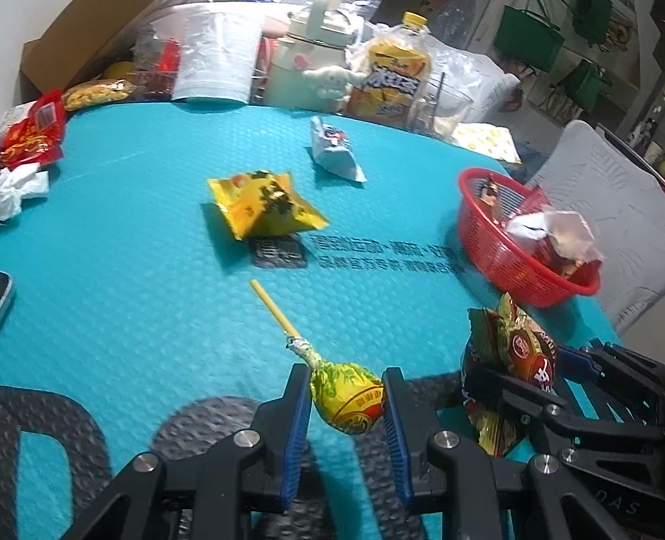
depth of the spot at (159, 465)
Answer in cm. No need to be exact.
6 centimetres
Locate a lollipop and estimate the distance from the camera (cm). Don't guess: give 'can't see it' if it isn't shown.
(348, 399), 10 centimetres
